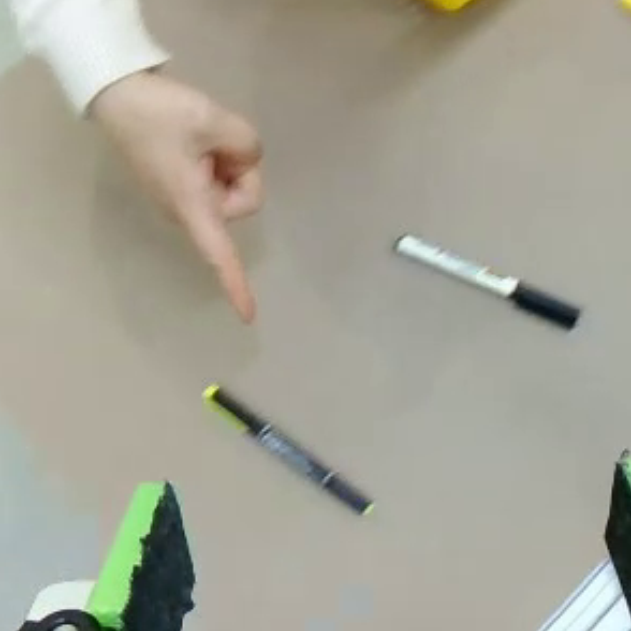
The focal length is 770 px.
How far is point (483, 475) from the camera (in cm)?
49.6
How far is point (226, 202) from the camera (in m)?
0.494
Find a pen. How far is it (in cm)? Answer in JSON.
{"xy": [271, 438], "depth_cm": 49.6}
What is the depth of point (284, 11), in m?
0.617
